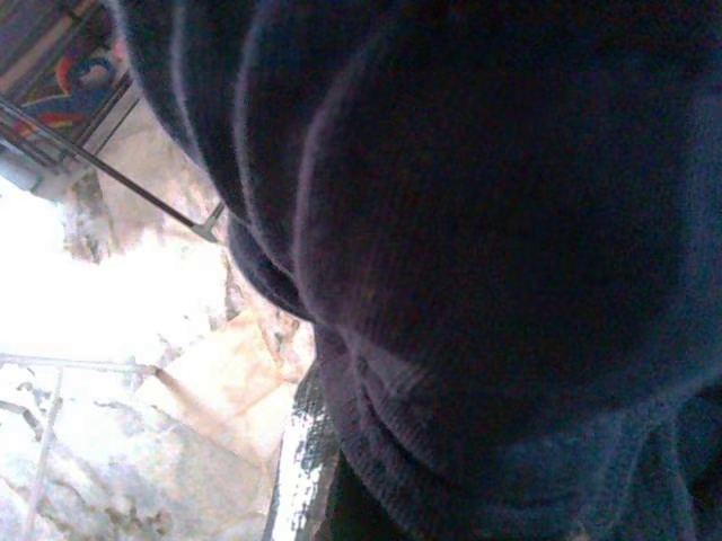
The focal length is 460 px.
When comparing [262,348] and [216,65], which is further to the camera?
[262,348]

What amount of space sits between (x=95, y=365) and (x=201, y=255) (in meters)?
0.313

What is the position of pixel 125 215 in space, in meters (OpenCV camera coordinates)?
(-0.639, -0.146, 1.215)

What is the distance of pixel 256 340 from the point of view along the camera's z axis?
0.905 m

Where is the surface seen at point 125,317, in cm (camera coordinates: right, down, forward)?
(-55.6, 11.0, 105.6)

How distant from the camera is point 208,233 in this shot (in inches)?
41.49

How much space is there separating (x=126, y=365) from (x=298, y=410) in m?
1.045

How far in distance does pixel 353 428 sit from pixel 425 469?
11mm

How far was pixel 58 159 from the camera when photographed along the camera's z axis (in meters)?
1.372

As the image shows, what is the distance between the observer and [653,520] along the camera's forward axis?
6.7 centimetres

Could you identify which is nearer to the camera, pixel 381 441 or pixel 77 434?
pixel 381 441

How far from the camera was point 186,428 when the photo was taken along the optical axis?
88.0 centimetres

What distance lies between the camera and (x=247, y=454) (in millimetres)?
819

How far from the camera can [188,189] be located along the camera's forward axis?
1.167 metres

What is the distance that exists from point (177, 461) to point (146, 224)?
609mm

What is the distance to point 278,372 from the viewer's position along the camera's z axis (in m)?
0.862

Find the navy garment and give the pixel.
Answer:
(474,249)

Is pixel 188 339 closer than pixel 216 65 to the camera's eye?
No
